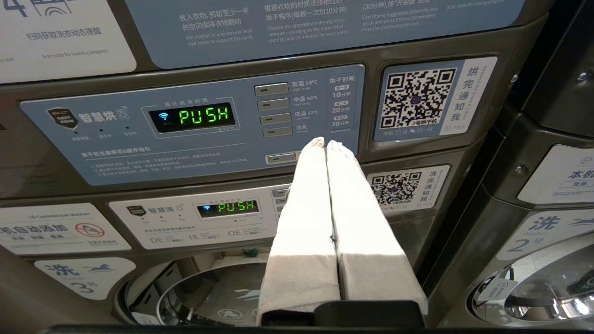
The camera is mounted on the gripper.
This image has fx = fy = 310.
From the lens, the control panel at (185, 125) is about 26.6 centimeters away.
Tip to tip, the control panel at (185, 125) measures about 27.8 centimeters.
